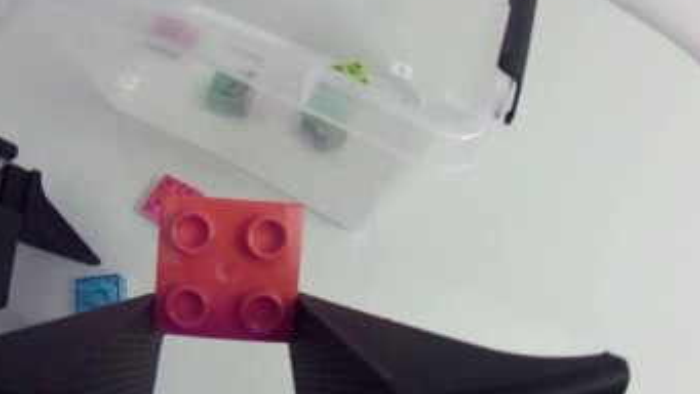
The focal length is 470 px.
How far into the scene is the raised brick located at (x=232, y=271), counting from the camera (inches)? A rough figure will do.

4 inches

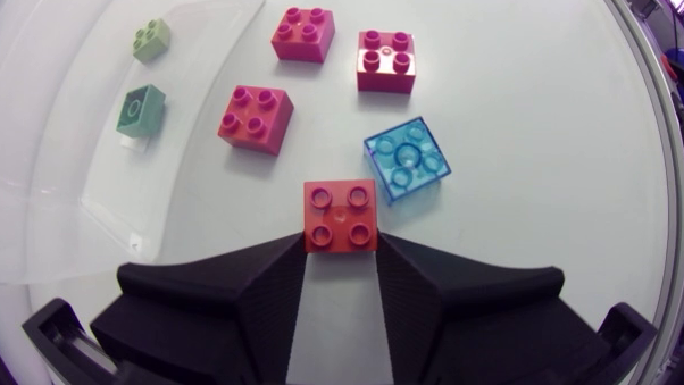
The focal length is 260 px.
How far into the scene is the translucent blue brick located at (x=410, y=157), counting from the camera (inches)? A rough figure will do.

4 inches

